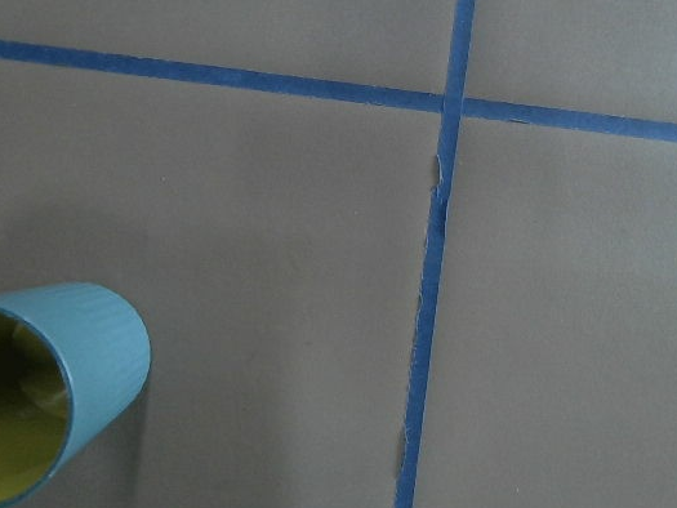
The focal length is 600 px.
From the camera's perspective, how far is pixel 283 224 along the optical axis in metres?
0.327

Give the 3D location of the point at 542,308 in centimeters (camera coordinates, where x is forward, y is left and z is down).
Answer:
(32.6, -11.3, 3.0)

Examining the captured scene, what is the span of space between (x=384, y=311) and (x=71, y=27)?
22.8 cm

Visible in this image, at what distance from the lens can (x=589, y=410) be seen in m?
0.328

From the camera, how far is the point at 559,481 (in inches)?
13.02

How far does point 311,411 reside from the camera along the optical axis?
0.332 m

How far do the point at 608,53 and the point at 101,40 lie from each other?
27.6cm

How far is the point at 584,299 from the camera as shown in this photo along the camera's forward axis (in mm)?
325

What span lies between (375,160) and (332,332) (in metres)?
0.097

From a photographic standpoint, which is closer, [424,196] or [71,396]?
[71,396]

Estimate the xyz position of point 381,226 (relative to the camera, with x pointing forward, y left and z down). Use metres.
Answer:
(0.326, -0.023, -0.015)

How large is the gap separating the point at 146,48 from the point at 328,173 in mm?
119

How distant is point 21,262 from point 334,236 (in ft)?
0.557

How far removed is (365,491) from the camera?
33.3 centimetres

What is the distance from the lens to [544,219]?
0.324m

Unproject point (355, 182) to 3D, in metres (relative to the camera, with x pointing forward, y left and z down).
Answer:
(0.325, -0.009, -0.039)

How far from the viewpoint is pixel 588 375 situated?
1.074 ft

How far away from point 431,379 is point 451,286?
0.053 meters

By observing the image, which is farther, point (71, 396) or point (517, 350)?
point (517, 350)

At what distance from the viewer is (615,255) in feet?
1.063

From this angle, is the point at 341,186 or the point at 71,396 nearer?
the point at 71,396
